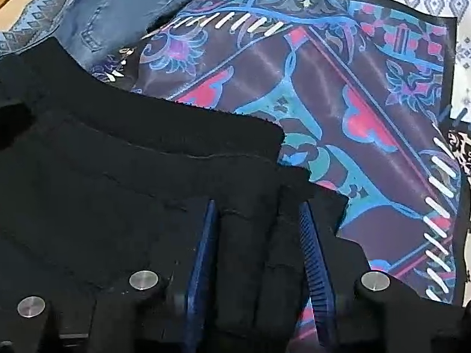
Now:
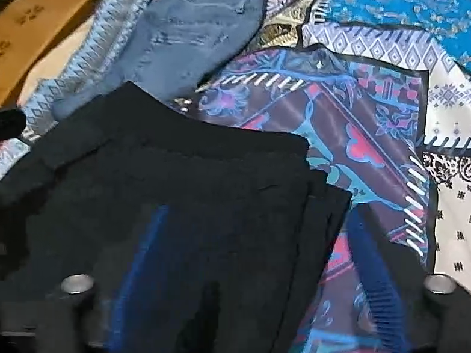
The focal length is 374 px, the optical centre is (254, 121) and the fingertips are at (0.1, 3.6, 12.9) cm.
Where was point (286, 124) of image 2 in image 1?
[256, 84]
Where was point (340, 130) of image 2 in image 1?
[334, 94]
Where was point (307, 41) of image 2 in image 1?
out of view
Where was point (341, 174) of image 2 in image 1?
[332, 161]
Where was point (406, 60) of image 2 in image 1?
[426, 2]
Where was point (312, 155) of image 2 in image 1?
[292, 130]
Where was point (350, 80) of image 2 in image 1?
[350, 24]
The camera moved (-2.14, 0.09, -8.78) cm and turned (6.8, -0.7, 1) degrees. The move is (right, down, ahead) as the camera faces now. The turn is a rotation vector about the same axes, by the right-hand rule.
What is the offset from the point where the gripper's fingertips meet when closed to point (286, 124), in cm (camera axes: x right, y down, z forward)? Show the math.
In image 1: (256, 84)
Lens distortion: small
Corrected for the turn = (256, 84) rotated by (-6.8, 0.7, -1) degrees = (260, 128)
Shift in x = 260 - 286 = -26 px
Pixels from centre = 260 - 254 = 6 px
Depth = (focal length * move right - pixels from centre * move ahead) / shift = (374 * (-2.14) - 6 * (-8.78)) / (-26) = (-800.36 - (-52.68)) / (-26) = -747.68 / (-26) = 28.8 cm
Right of the camera = (x - centre x) * depth / focal length = (286 - 254) * 28.8 / 374 = 2.5 cm
Down from the camera = (y - centre y) * depth / focal length = (124 - 121) * 28.8 / 374 = 0.2 cm
From the fingertips = (right, down, depth) - fingertips = (2.5, 0.2, 28.8) - (0.1, 3.6, 12.9) = (2.4, -3.4, 15.9) cm
If I closed now, would that point be between the fingertips? no
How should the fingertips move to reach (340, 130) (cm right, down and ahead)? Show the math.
In image 1: (334, 94)
Lens distortion: small
Corrected for the turn = (334, 94) rotated by (-6.8, 0.7, -1) degrees = (339, 137)
Shift in y = 137 - 130 = 7 px, too small to triangulate
Depth by eye ~ 28.3 cm
Right of the camera = (x - centre x) * depth / focal length = (340 - 254) * 28.3 / 374 = 6.5 cm
Down from the camera = (y - centre y) * depth / focal length = (130 - 121) * 28.3 / 374 = 0.7 cm
From the fingertips = (right, down, depth) - fingertips = (6.5, 0.7, 28.3) - (0.1, 3.6, 12.9) = (6.4, -2.9, 15.4) cm
If I closed now, would that point be between the fingertips? no
